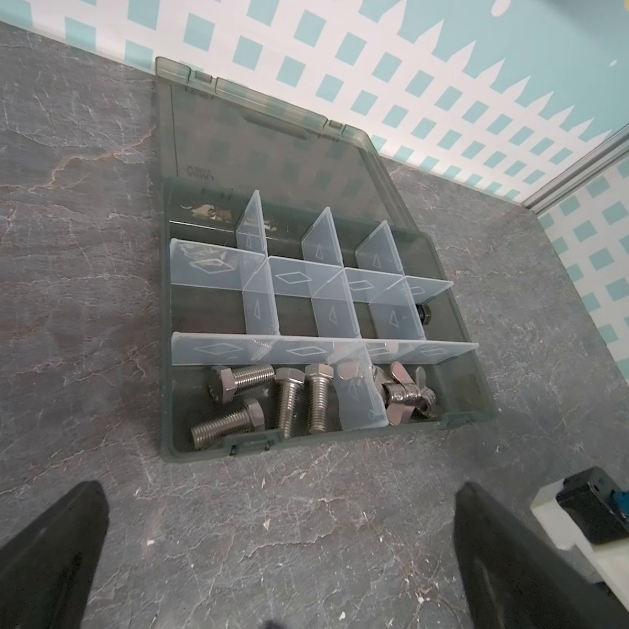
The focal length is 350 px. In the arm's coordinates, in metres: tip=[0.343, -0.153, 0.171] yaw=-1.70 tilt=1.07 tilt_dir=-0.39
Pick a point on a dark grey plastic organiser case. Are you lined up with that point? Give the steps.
Dark grey plastic organiser case: at (305, 276)
Spot straight below the gripper: (162, 523)
Offset right in the image ~ 0.088 m
Offset up in the image ~ 0.172 m
Image right, in the arm's axes = (cos(yaw), sin(yaw)) = (cos(-1.70), sin(-1.70)) = (-0.129, -0.992)
Image up, in the arm's axes = (-sin(yaw), cos(yaw)) = (0.992, -0.129)
Move = offset right * image right + offset up * image up = 0.088 * (-0.129, -0.992) + 0.172 * (0.992, -0.129) = (0.159, -0.109) m
Target = tip + move = (0.343, -0.153) + (0.159, -0.109) = (0.502, -0.262) m
Length of the move = sqrt(0.159**2 + (-0.109)**2) = 0.193 m
Lined up (within 0.02 m)? 0.193 >= 0.02, so no
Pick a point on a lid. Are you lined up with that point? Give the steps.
Lid: at (242, 142)
Spot straight below the gripper: (162, 523)
Offset right in the image ~ 0.035 m
Offset up in the image ~ 0.357 m
Image right, in the arm's axes = (cos(yaw), sin(yaw)) = (cos(-1.70), sin(-1.70)) = (-0.129, -0.992)
Image up, in the arm's axes = (-sin(yaw), cos(yaw)) = (0.992, -0.129)
Move = offset right * image right + offset up * image up = 0.035 * (-0.129, -0.992) + 0.357 * (0.992, -0.129) = (0.350, -0.081) m
Target = tip + move = (0.343, -0.153) + (0.350, -0.081) = (0.693, -0.234) m
Length of the move = sqrt(0.350**2 + (-0.081)**2) = 0.359 m
Lined up (within 0.02 m)? 0.359 >= 0.02, so no
